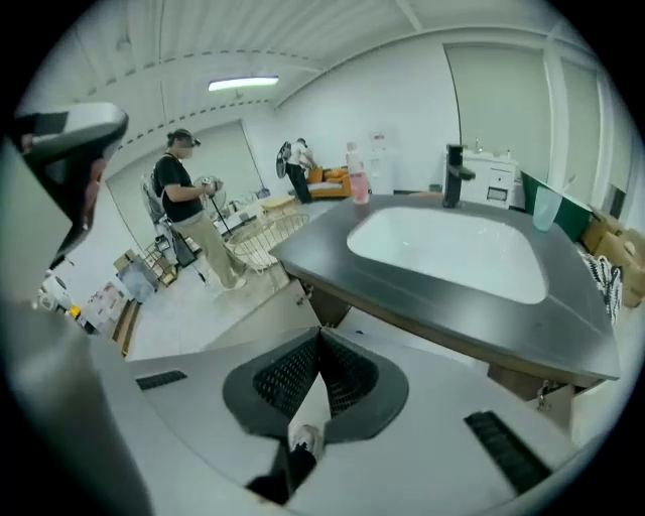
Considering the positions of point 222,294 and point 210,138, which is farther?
point 210,138

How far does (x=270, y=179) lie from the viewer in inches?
149.07

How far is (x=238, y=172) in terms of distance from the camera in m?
3.290

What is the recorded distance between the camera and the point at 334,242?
0.356 metres

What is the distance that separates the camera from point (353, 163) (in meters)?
0.457

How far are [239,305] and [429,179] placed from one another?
127.51 inches

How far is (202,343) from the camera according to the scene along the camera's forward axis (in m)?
1.087

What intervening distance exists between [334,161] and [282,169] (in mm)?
1185

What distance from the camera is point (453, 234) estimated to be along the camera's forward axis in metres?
0.272

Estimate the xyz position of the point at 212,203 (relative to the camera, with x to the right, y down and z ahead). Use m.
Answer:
(-2.289, -1.083, 2.643)

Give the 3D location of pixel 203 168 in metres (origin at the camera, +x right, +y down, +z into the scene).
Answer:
(-2.766, -2.003, 2.680)

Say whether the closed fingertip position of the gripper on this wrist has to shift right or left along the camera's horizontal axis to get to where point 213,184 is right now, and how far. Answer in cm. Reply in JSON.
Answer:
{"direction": "left", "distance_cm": 91.1}

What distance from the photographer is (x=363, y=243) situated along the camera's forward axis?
32.8 cm

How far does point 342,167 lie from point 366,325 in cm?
334.2

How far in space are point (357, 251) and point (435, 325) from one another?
0.639ft

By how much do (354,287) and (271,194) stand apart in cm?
438.7

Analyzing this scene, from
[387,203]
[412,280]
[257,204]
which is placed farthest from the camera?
[257,204]

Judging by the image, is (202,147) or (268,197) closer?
(202,147)

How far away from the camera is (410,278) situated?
0.708 feet

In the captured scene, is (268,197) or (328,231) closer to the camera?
(328,231)

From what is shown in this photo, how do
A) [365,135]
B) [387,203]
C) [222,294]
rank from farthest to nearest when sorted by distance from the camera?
[365,135]
[222,294]
[387,203]

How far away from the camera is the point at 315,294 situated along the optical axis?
53.6 cm

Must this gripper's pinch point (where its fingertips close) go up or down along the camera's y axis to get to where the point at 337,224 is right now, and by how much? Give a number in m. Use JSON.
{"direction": "up", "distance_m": 0.143}

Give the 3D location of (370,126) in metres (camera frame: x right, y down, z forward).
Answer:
(0.856, -2.308, 2.161)

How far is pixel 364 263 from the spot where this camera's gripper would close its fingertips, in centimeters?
19.0

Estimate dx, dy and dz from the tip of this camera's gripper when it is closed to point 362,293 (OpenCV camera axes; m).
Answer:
(0.067, 0.005, 0.113)

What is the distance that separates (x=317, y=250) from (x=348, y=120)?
3301 millimetres
